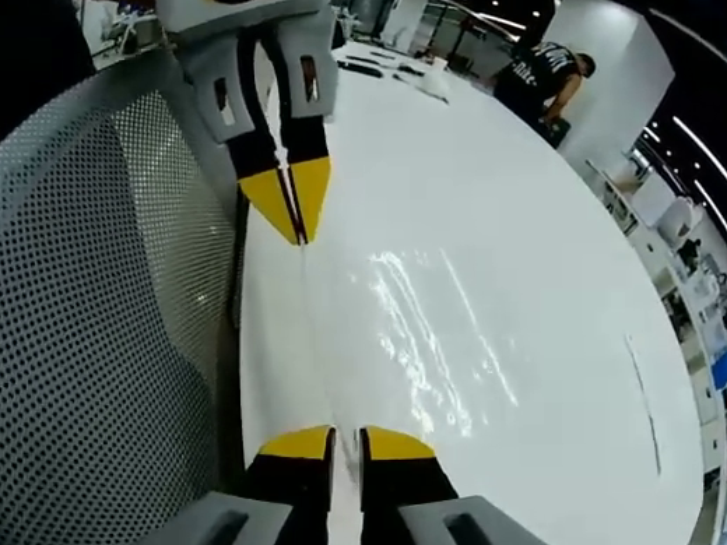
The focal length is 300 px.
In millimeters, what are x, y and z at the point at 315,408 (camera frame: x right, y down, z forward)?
(-29, 85, 169)

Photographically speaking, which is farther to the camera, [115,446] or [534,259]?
[534,259]

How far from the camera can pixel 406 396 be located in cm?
19.3

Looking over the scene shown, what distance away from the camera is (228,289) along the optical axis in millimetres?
211

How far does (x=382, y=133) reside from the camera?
17.22 inches

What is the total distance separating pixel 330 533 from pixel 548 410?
0.224 m

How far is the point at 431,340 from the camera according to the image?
9.00 inches

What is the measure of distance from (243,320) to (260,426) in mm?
73

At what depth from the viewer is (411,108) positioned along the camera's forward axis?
58.8 centimetres

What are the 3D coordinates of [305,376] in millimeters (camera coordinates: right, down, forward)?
(-37, 68, 180)

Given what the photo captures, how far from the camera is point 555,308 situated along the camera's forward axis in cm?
31.6

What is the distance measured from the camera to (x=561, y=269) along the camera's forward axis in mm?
382

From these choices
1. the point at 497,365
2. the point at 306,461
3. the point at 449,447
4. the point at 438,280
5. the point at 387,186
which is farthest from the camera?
the point at 387,186

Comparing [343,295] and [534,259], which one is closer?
[343,295]

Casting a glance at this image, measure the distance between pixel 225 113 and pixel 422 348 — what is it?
0.206 m

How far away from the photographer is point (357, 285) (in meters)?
0.238

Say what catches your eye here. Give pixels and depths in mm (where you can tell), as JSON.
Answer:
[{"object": "person", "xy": [541, 76]}, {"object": "long white desk", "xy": [497, 275], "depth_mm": 309}]

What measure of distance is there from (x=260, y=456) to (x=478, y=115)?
3.343 ft
